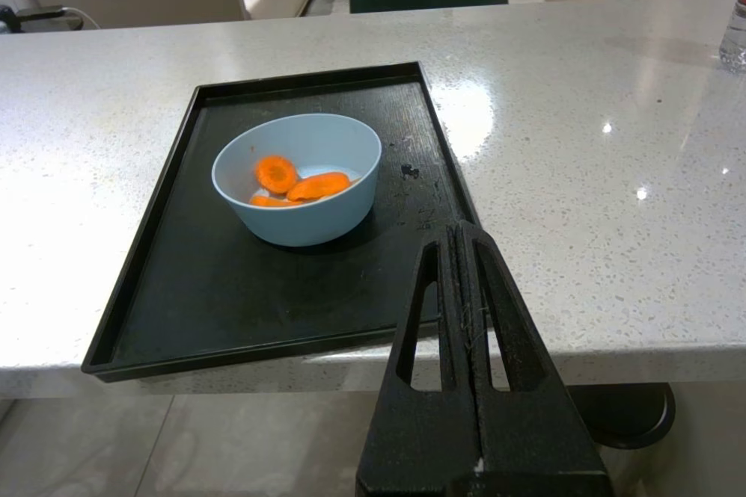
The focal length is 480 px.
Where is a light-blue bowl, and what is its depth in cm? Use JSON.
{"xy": [326, 142], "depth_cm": 38.9}
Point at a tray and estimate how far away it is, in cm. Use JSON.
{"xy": [226, 299], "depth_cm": 30.4}
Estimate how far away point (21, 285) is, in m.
0.319
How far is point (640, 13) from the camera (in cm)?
63.9
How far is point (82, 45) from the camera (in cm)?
60.7
